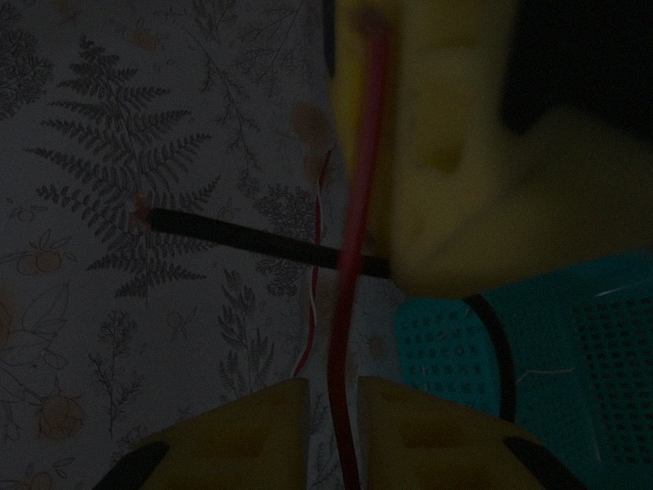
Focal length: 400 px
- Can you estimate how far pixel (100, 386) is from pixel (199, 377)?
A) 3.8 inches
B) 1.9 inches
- B
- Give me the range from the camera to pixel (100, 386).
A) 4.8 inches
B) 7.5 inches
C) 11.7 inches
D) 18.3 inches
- B
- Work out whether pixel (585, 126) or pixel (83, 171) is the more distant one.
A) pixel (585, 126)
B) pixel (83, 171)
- B
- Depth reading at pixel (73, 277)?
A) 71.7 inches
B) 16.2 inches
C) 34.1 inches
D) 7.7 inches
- D
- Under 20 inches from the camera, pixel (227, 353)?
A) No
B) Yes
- B
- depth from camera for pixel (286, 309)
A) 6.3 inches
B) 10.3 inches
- B
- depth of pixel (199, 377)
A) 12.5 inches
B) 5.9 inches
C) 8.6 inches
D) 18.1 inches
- C
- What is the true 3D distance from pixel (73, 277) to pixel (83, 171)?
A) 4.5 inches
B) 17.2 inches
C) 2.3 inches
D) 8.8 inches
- C
